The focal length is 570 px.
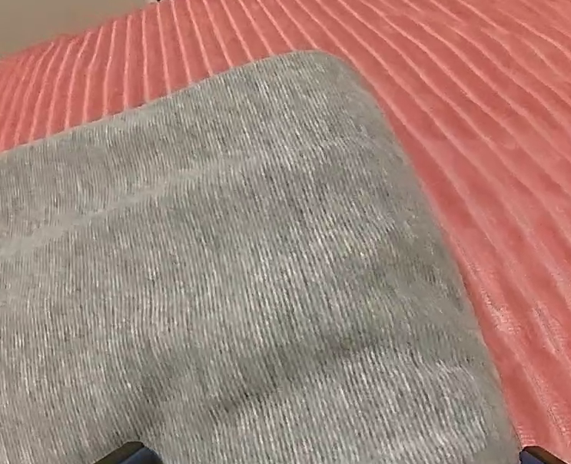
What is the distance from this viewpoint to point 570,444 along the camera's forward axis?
0.126 m

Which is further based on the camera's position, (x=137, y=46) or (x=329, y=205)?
(x=137, y=46)

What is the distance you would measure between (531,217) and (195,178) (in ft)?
0.363

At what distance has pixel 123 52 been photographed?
378mm

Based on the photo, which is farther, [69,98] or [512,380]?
[69,98]

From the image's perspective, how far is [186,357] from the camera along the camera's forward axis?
139mm

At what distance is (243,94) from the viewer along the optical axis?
191 mm

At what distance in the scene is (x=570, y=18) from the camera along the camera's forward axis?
288 mm

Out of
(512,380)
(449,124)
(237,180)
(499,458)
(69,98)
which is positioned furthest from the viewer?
(69,98)

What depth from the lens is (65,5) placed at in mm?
1550

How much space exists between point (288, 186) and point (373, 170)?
25 millimetres

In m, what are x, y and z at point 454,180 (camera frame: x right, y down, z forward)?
(0.061, -0.020, 0.203)

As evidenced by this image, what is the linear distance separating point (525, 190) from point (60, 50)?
1.256ft

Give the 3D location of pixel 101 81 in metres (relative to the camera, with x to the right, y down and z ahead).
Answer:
(-0.116, -0.097, 0.344)

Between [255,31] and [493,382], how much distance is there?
280mm

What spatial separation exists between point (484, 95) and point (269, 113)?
0.113m

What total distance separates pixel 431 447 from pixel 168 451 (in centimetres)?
6.2

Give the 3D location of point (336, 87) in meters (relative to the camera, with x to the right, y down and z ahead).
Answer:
(0.016, -0.049, 0.188)

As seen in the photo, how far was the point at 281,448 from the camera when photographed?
0.125 metres

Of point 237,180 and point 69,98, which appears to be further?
point 69,98

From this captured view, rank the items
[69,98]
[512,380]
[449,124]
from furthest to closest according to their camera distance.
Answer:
[69,98]
[449,124]
[512,380]

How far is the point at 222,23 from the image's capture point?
1.213ft

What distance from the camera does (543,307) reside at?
15.6 centimetres
